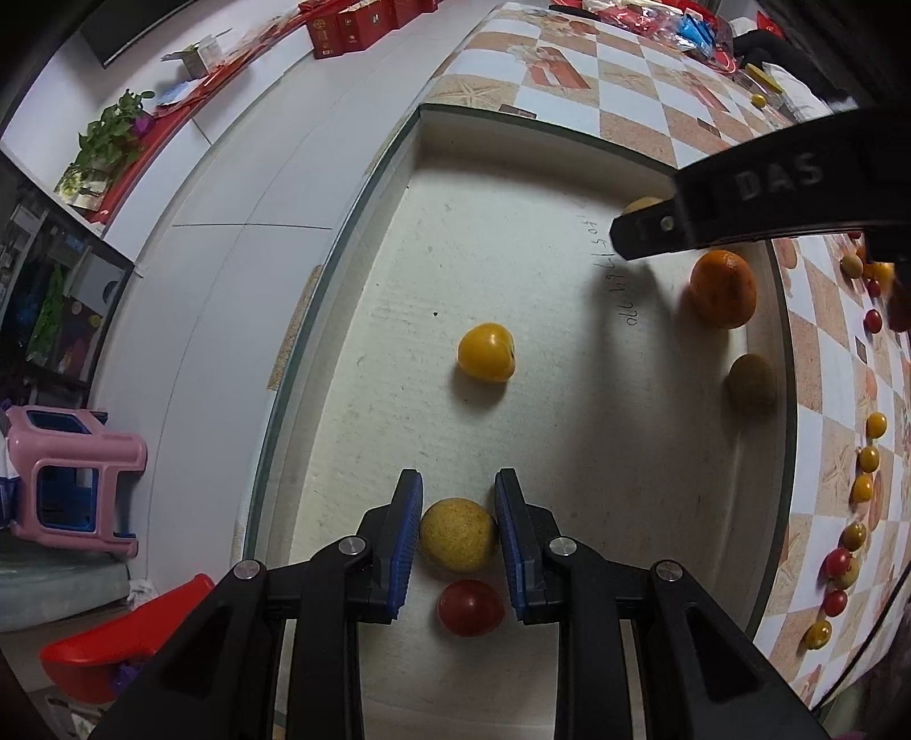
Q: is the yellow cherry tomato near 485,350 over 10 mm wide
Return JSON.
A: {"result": true}
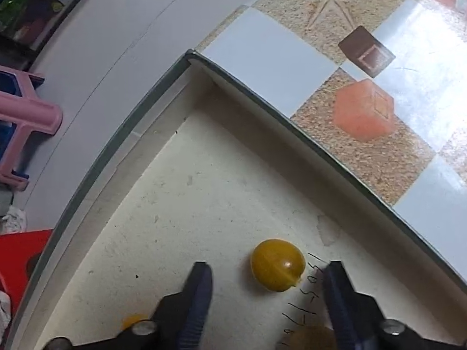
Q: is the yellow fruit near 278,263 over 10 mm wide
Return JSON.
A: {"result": true}
